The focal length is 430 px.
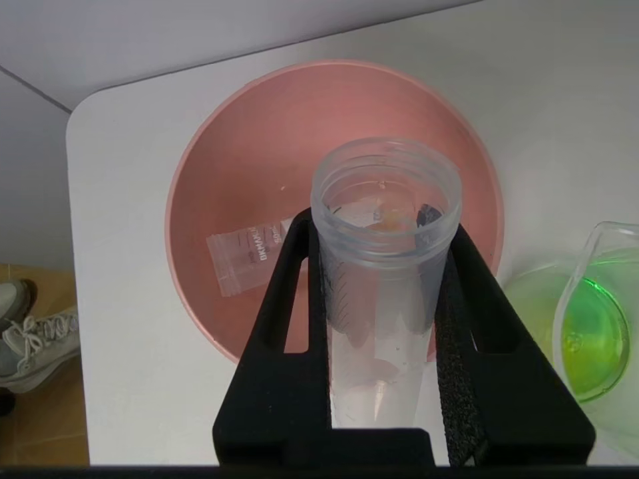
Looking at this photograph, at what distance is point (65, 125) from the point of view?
0.338 metres

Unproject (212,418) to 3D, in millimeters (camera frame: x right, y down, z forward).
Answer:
(-65, 109, 264)

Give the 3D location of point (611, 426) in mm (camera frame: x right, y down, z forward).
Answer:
(162, 104, 230)

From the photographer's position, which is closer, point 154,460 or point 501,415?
point 501,415

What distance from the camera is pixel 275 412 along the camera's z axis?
68 mm

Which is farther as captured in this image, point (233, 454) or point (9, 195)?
point (9, 195)

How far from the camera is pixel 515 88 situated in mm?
265

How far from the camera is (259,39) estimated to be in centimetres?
28.0

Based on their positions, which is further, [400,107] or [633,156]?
[633,156]

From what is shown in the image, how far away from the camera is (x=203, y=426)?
0.264 meters

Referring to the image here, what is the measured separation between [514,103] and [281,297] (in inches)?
9.29

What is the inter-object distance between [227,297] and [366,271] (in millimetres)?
128

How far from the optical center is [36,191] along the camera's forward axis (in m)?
0.458

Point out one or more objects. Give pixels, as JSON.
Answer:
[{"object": "clear test tube", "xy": [382, 265]}]

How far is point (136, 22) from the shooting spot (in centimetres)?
24.5

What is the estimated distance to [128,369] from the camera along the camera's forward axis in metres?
0.276

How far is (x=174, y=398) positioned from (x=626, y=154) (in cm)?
31.4

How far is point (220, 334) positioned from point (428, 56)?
0.215 metres
